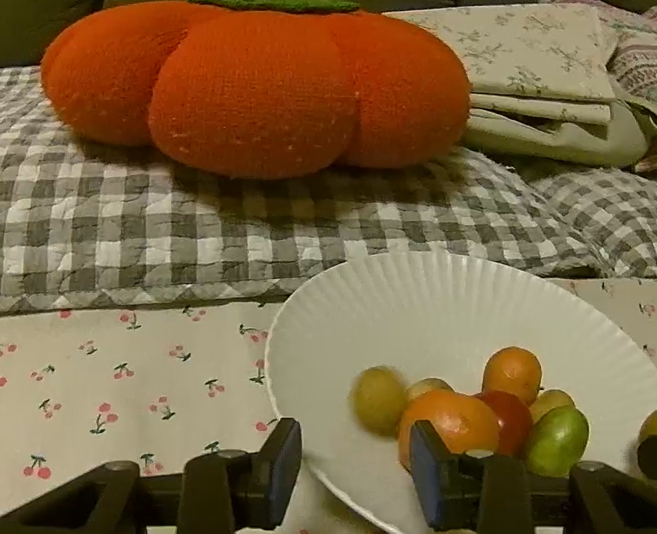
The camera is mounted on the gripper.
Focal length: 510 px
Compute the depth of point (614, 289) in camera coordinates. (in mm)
361 mm.
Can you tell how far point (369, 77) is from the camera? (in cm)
32.0 cm.
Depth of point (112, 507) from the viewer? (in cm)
7.6 cm.
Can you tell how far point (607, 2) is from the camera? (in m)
0.850 m.
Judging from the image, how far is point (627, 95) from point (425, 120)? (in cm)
37.7 cm.
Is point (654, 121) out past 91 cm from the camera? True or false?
False.
